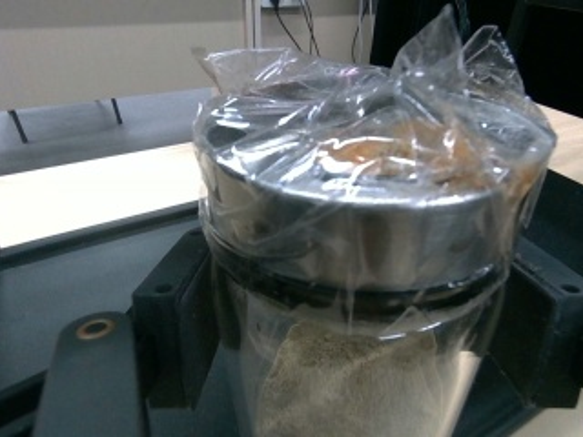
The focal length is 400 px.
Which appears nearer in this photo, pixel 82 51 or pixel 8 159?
pixel 82 51

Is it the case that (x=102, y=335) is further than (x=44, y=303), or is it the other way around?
(x=44, y=303)

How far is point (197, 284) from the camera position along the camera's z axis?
7.7 cm

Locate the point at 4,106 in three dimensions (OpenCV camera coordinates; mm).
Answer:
(-899, -352, 1285)

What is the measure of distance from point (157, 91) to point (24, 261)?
1385 millimetres

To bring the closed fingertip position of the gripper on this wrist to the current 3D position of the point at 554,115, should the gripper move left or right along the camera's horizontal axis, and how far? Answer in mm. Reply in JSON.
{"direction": "right", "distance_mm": 305}

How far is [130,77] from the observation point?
1.407m

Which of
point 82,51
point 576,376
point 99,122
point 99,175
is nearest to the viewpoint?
point 576,376

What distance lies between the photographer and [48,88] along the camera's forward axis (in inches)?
51.69

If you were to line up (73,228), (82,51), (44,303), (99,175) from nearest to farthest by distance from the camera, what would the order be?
1. (44,303)
2. (73,228)
3. (99,175)
4. (82,51)

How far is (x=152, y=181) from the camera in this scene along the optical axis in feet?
1.059

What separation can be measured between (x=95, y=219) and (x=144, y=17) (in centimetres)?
128.9

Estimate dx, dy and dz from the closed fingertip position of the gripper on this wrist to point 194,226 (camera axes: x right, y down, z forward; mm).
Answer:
(-76, -3, 136)

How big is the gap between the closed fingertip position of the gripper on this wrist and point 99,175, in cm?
27.9

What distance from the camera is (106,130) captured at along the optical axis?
1975 millimetres

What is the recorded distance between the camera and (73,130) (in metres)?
1.961

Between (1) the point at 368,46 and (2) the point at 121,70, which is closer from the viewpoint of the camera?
(2) the point at 121,70

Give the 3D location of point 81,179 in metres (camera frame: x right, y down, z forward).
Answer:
(-0.167, -0.031, 0.323)

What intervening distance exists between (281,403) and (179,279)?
0.093 ft

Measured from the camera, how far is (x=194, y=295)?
75 millimetres

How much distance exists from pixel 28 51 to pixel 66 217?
1260 millimetres

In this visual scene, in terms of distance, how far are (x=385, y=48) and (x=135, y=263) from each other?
1323 millimetres

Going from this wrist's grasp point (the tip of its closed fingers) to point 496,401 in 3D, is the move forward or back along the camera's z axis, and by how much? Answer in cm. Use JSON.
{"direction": "forward", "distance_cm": 4.2}

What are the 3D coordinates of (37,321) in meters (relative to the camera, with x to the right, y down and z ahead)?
(-0.117, 0.048, 0.188)

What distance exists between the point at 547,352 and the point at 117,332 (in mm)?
69

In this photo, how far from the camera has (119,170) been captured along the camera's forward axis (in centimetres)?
33.7

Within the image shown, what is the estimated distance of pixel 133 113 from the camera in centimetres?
215.9
